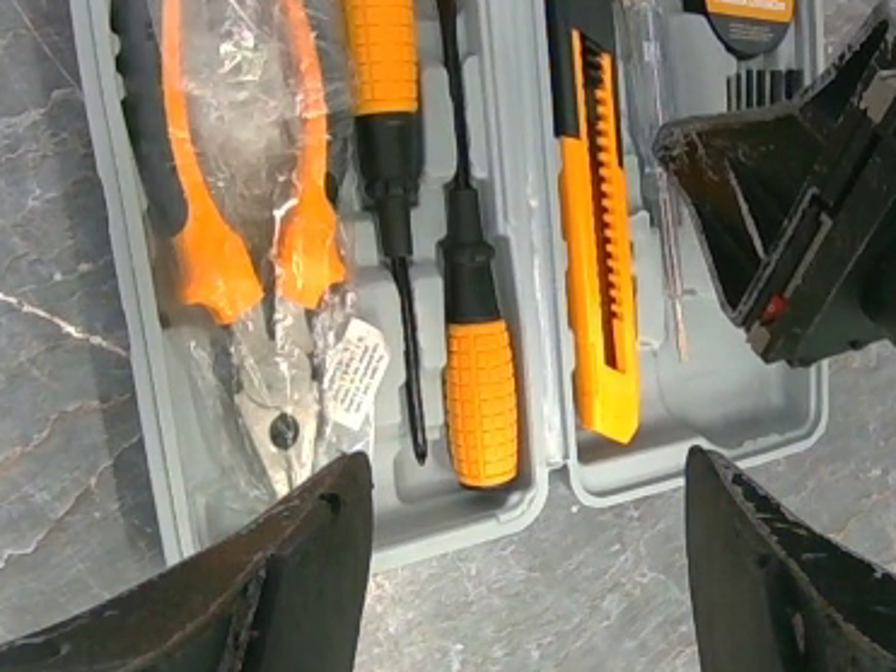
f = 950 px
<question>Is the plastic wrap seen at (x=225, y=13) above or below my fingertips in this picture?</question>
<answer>Above.</answer>
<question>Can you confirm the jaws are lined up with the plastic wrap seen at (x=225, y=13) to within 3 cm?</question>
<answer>No.</answer>
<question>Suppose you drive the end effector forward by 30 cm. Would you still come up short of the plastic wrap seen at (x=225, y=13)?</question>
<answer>No.</answer>
